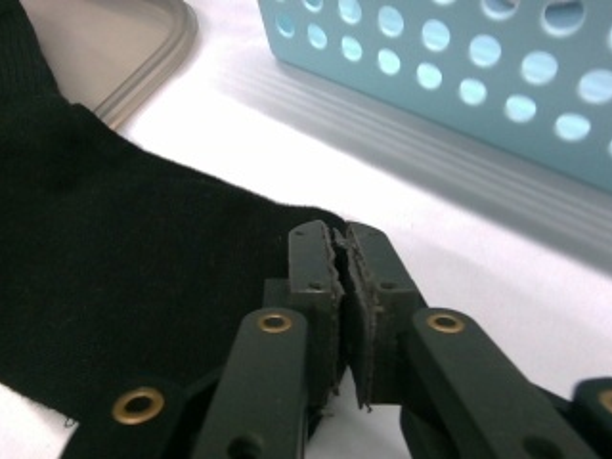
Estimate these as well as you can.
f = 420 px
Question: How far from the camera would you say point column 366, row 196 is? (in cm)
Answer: That's 14.4 centimetres.

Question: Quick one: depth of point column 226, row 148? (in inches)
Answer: I'd say 6.3 inches.

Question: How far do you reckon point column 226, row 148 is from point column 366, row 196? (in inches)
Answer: 2.3 inches or so.

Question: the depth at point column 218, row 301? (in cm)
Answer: 11.3 centimetres.

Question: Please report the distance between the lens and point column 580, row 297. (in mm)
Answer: Looks like 119 millimetres.

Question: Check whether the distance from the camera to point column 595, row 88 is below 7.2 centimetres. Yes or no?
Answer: no

